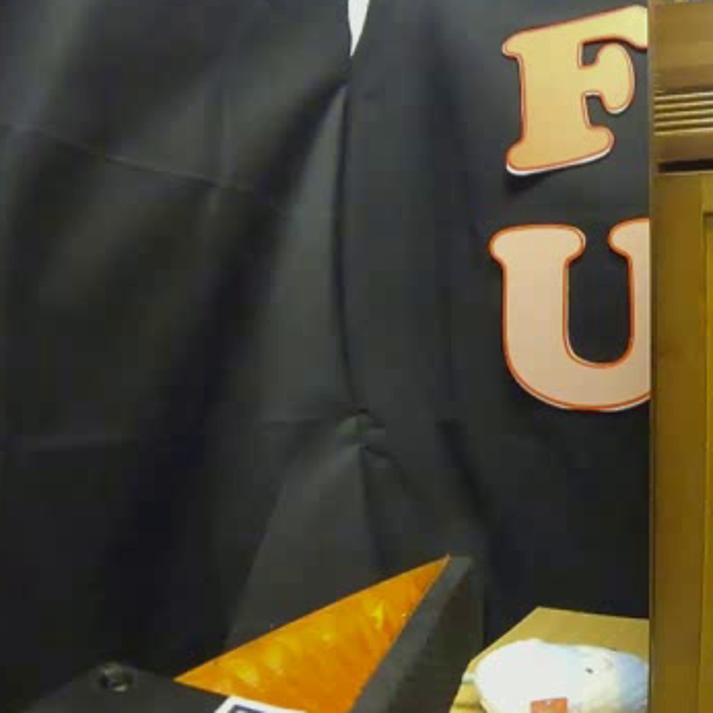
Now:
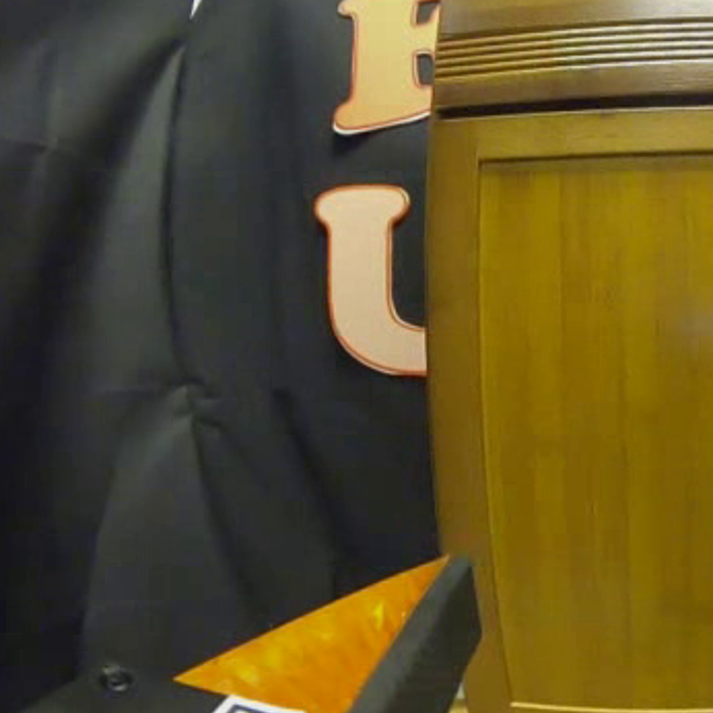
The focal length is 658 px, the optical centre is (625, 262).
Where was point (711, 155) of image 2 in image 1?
out of view
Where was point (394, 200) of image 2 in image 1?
[571, 240]
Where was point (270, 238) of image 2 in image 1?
[439, 273]
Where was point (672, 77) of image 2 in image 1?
out of view
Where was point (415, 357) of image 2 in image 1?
[592, 393]
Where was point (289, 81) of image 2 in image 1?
[455, 120]
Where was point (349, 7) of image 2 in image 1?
[513, 47]
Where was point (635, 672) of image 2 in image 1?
out of view
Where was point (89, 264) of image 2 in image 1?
[259, 296]
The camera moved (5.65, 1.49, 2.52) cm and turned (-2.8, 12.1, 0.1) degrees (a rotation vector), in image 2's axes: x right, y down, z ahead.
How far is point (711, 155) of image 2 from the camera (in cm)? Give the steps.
Same point in image 1: out of view, so can't triangulate
Depth ≈ 41.3 cm
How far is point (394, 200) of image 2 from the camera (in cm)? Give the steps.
Same point in image 1: (571, 240)
Lens distortion: too large to triangulate
Depth ≈ 95.8 cm
